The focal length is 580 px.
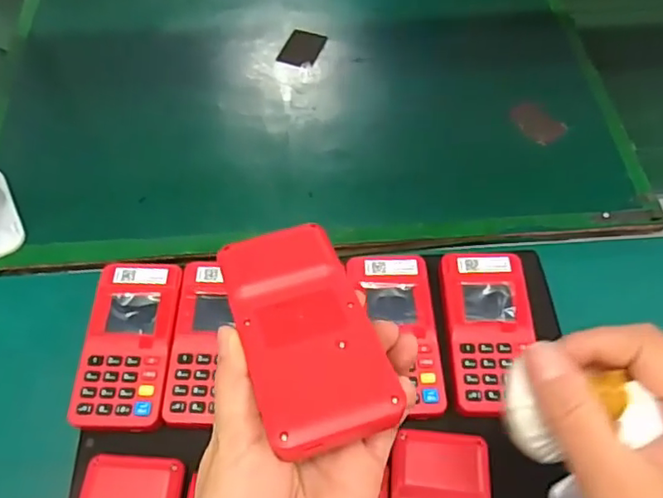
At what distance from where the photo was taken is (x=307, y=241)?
311 millimetres

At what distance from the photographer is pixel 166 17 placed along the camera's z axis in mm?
644

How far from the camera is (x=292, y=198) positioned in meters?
0.502

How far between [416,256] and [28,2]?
55.4cm

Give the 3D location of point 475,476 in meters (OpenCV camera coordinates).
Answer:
(0.091, 0.144, 0.367)

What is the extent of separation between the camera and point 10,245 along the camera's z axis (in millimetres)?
468

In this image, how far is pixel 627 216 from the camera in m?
0.483

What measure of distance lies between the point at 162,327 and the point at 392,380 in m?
0.219

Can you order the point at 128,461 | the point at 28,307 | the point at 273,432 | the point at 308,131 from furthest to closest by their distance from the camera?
the point at 308,131, the point at 28,307, the point at 128,461, the point at 273,432

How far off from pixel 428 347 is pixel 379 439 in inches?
5.80

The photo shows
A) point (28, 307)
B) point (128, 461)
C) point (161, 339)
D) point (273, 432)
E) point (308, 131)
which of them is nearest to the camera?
point (273, 432)

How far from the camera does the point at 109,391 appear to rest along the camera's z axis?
0.392 m

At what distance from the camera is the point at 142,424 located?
1.257 ft

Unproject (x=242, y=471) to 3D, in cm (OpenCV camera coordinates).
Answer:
(-3.6, 9.0, 23.5)

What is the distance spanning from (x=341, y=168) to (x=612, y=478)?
352mm

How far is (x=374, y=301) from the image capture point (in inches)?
16.77

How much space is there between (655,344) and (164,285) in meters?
0.326

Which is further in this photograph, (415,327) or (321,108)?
(321,108)

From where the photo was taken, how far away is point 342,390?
254mm

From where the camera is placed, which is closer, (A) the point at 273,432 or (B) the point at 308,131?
(A) the point at 273,432

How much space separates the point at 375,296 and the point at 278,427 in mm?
197

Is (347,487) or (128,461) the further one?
(128,461)

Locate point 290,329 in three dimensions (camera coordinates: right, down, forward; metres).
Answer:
(-0.020, 0.039, 0.275)
